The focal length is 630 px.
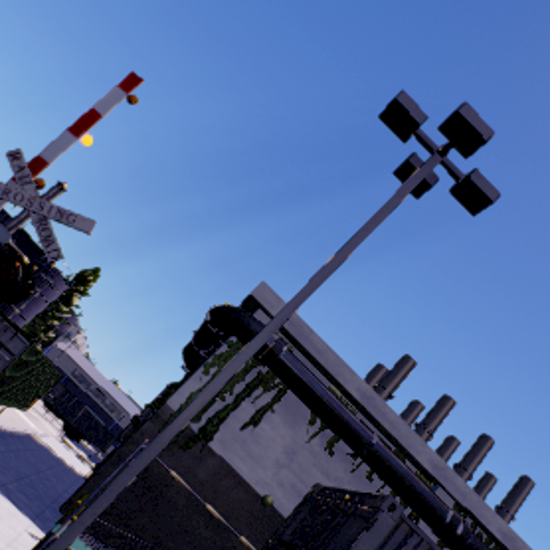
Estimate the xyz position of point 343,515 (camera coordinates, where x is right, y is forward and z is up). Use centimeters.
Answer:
(75, 655, -261)

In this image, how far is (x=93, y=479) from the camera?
21.4 m

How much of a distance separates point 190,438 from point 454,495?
10.4m

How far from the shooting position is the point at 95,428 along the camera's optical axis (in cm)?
7496

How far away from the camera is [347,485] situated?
23773 millimetres

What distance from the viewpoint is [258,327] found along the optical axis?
23.0 metres

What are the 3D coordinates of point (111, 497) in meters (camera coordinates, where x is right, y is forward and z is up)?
(-2.14, 8.30, -3.00)

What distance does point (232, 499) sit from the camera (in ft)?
74.4

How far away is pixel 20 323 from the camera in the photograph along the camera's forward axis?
73.5 meters

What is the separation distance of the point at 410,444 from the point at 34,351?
1443cm

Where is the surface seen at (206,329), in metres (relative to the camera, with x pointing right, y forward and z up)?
(-2.63, 25.38, -2.33)

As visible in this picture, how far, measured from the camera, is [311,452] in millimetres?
23803

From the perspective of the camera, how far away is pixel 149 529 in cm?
2178

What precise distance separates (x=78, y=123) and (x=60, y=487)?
1967 cm

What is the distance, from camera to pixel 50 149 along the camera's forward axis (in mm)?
11184
